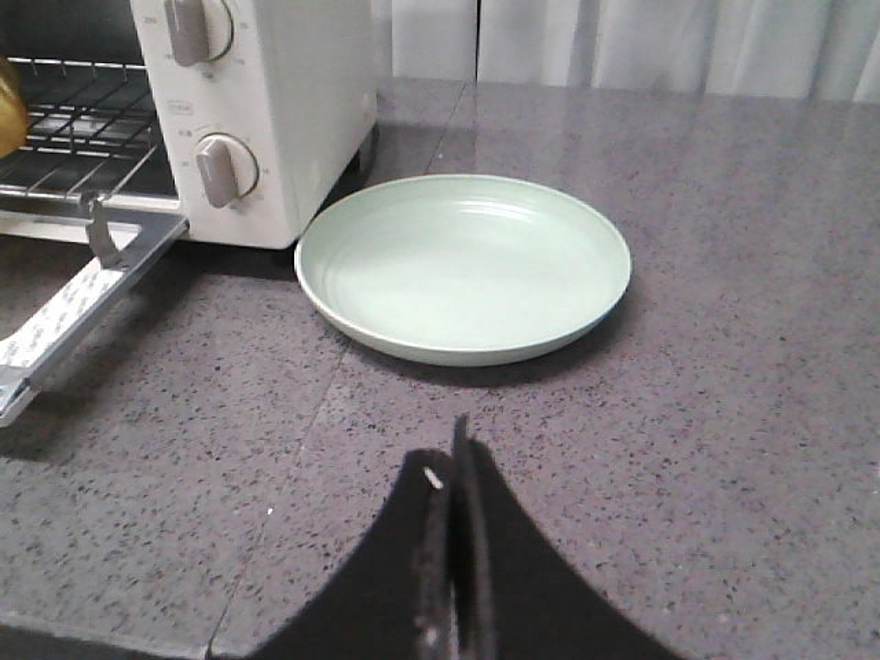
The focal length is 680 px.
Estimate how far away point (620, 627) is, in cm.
6.6
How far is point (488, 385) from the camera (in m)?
0.345
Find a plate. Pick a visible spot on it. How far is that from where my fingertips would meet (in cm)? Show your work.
Where the fingertips would meet: pixel (453, 499), depth: about 11.7 cm
Plate: pixel (447, 268), depth: about 42.8 cm
Forward = object depth - fingertip depth = 42.8 - 11.7 = 31.1 cm
Right of the fingertips: about 0.5 cm
Down from the fingertips: about -6.1 cm
Distance = sqrt(forward^2 + right^2 + down^2) = sqrt(31.1^2 + 0.5^2 + (-6.1)^2) = 31.7 cm
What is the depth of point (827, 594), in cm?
25.3
